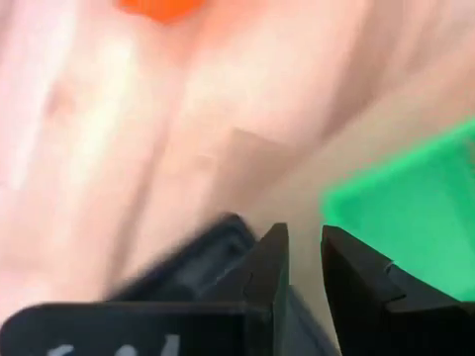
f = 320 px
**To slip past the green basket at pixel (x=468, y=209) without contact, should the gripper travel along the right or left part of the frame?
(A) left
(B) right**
(A) left

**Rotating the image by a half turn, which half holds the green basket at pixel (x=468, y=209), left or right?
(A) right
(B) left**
(B) left

